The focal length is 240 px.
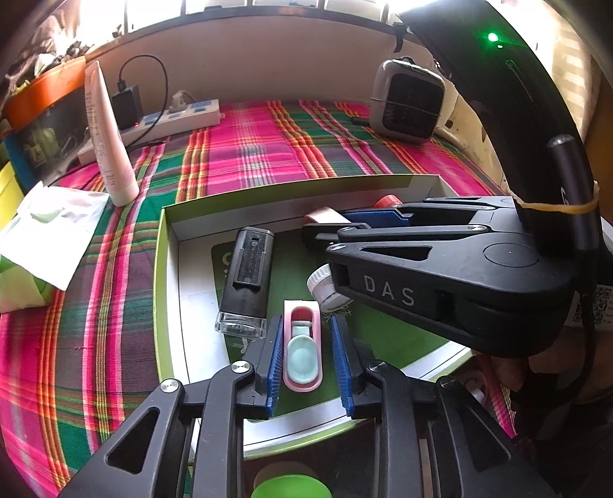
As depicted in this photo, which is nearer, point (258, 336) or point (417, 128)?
point (258, 336)

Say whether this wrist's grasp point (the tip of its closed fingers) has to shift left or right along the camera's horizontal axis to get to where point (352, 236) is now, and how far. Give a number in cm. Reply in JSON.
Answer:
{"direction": "right", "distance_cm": 2.0}

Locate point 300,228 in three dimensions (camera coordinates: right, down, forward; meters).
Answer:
(-0.004, -0.024, 0.177)

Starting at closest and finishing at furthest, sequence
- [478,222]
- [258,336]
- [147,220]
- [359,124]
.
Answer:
[478,222] → [258,336] → [147,220] → [359,124]

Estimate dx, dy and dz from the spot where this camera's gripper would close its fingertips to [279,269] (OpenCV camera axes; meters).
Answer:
(-0.017, -0.029, 0.024)

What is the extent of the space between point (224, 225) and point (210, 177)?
84 millimetres

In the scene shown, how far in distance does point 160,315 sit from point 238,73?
1.578 feet

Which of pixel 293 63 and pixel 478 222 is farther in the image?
pixel 293 63

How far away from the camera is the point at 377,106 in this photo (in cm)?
28.8

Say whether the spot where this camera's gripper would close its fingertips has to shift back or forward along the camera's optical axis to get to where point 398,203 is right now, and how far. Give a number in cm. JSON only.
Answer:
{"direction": "forward", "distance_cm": 3.5}

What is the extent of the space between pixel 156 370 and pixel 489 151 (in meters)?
0.675

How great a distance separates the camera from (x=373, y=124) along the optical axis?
0.314 m

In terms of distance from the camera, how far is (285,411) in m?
0.102

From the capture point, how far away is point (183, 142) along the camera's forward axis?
25.7 centimetres

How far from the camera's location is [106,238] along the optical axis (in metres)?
0.154

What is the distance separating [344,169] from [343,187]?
0.083 metres

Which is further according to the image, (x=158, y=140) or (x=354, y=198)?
(x=158, y=140)

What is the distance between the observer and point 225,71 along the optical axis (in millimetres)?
339

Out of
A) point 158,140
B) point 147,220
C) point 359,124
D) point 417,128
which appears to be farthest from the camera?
point 359,124

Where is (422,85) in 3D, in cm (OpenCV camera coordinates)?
(17.4, -26.0, 24.6)

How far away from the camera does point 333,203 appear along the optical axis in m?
0.182

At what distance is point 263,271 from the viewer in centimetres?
12.8

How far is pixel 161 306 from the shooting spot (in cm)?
10.1

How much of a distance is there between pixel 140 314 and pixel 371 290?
0.459 feet

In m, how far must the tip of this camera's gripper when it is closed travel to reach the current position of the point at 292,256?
0.049

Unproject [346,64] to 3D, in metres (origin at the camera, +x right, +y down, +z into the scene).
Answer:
(0.085, -0.411, 0.364)

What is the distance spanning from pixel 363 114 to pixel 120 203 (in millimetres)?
428
